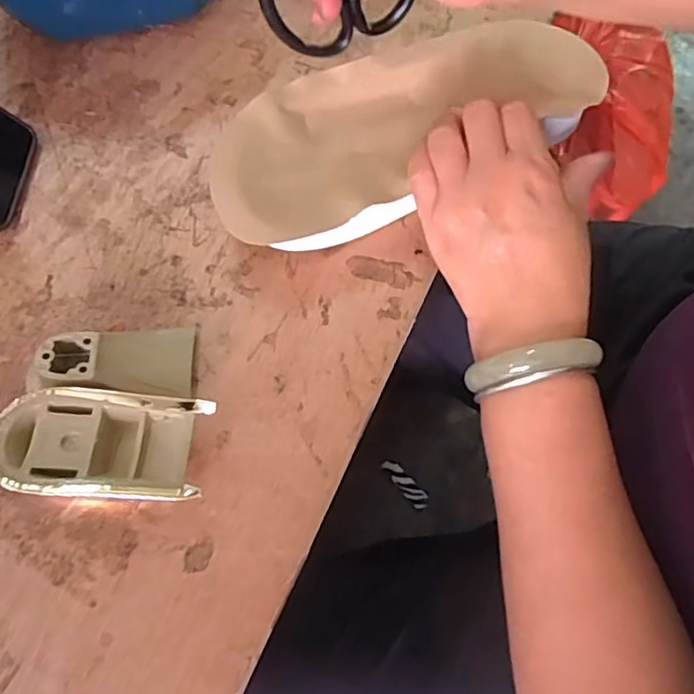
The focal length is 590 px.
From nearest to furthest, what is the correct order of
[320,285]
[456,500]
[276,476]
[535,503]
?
[535,503] → [276,476] → [320,285] → [456,500]

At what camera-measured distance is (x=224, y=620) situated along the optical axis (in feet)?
0.912

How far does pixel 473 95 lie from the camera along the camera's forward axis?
1.177 feet

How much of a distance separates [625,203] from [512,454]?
887 millimetres

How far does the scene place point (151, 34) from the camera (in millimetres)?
417

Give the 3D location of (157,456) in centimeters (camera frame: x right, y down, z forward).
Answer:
(-8.9, 5.1, 28.9)

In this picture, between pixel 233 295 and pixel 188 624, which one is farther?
pixel 233 295

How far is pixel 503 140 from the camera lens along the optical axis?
11.71 inches

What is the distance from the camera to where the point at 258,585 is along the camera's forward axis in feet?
0.927

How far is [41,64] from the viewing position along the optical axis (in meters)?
0.412

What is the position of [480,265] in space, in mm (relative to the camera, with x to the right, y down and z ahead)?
(70, -43, 303)

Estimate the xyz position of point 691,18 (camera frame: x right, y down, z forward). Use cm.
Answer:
(18.4, -17.5, 29.7)

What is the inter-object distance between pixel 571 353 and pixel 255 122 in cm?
22.0

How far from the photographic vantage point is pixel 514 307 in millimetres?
298

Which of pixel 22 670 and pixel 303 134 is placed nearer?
pixel 22 670

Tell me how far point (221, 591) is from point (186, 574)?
1.8 cm

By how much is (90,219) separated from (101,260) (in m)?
0.031

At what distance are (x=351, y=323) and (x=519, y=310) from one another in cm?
9.1

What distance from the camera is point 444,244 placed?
0.312 metres

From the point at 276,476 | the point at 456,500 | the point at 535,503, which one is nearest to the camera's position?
the point at 535,503

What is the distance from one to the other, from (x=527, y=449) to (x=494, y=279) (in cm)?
8.6

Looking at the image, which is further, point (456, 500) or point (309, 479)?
point (456, 500)

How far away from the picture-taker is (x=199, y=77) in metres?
0.405
